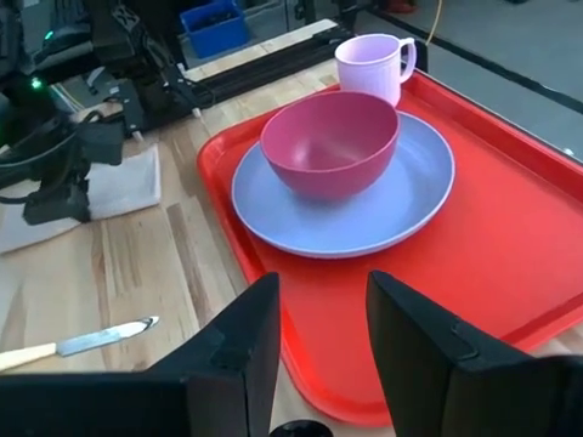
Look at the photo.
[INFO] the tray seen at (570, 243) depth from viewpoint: 36.9 centimeters
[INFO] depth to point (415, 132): 48.6 centimeters
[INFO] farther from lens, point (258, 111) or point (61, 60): Point (61, 60)
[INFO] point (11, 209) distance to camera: 58.4 centimeters
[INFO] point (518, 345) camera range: 29.5 centimeters
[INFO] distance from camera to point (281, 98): 66.7 centimeters
